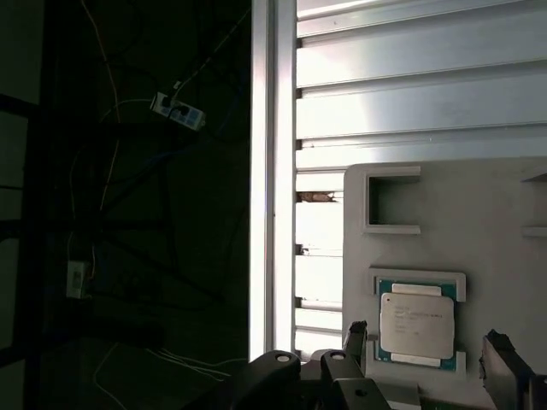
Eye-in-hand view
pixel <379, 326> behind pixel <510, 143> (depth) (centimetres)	3.5
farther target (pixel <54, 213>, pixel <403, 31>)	pixel <54, 213>
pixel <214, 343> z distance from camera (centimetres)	129.1
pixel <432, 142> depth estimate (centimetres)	21.1
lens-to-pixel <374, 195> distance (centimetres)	22.6
